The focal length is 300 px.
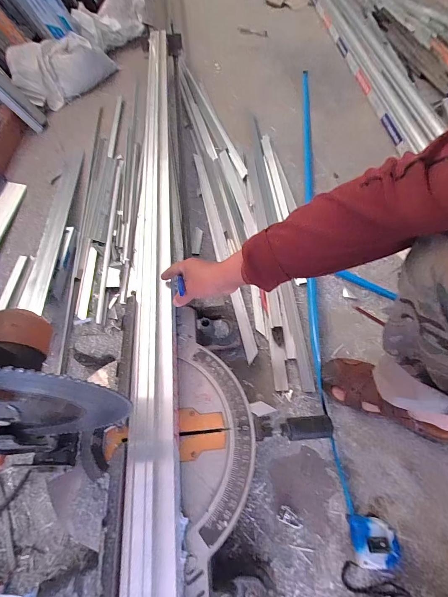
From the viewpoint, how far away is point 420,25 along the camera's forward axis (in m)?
1.444

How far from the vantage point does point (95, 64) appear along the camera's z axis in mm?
1361

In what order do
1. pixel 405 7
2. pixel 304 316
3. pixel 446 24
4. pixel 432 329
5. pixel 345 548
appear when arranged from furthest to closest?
1. pixel 405 7
2. pixel 446 24
3. pixel 304 316
4. pixel 345 548
5. pixel 432 329

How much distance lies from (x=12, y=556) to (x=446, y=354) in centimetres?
73.0

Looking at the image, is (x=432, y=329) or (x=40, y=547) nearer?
(x=432, y=329)

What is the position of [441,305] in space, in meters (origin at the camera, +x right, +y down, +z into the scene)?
(0.207, 0.007, 0.285)

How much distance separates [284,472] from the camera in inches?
21.84

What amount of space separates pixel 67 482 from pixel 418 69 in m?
1.763

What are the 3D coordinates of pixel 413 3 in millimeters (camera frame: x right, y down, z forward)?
(964, -1504, 1575)

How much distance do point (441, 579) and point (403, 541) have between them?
62mm

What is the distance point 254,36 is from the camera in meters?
1.602

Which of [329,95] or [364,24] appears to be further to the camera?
[364,24]

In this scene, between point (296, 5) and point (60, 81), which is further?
point (296, 5)

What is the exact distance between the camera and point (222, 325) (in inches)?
25.13

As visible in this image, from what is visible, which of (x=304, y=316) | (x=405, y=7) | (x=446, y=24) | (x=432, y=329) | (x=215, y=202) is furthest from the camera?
(x=405, y=7)

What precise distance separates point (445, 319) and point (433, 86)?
1.322 metres

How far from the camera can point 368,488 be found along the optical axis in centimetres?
53.5

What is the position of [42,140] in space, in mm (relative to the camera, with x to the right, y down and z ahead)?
(-711, -618, 1167)

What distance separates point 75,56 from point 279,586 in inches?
74.56

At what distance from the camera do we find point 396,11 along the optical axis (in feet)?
5.198

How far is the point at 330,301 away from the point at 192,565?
23.16 inches

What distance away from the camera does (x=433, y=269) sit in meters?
0.279

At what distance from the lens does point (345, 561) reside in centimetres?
48.0
